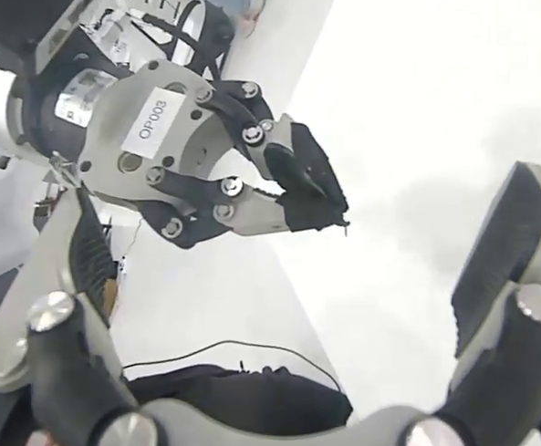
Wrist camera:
What distance separates point <364, 79> from the camera? In camera coordinates, point <364, 79> has a depth of 0.40m.
From the camera's point of view, is point <234, 67> more than 1m away? yes
From where this photo was taken, how far away is point <282, 144>? The range from the camera to point <282, 144> is 0.16m.
Range to point <241, 313>? Measured from the camera, point <241, 313> is 2.15m away.
For this image, determine the depth of point <274, 316>. Point <274, 316> lies at roughly 1.90m from the camera.
depth from camera for point <115, 178> Point <115, 178> lies at roughly 0.18m from the camera.
